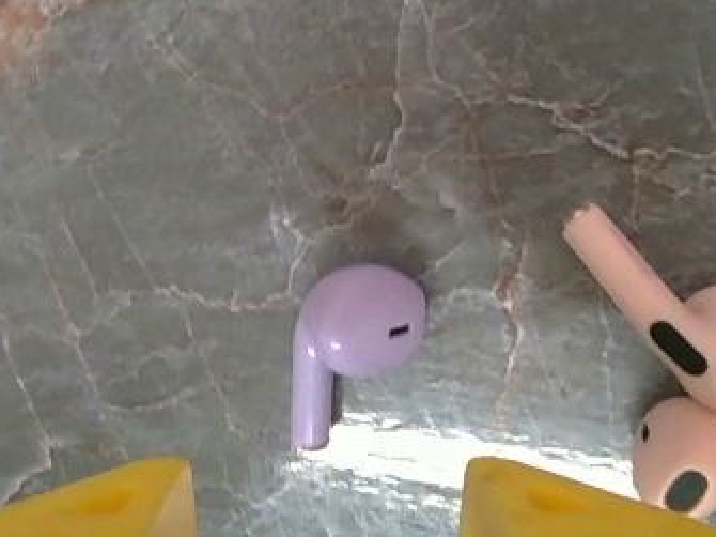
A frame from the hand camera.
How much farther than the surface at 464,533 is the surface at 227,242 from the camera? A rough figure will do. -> The gap is 3 cm.
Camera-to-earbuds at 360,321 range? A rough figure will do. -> Roughly 11 cm.
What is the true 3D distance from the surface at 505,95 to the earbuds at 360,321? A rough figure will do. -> Straight line: 4 cm.
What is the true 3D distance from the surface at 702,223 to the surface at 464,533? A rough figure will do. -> approx 5 cm
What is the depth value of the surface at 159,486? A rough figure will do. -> The depth is 8 cm.
